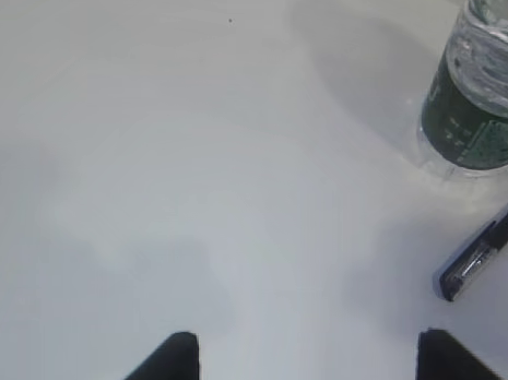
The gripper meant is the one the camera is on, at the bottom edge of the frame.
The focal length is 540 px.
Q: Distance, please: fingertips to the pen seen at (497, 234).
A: around 20.2 centimetres
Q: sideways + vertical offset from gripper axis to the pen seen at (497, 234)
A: 10.4 centimetres to the right, 3.5 centimetres down
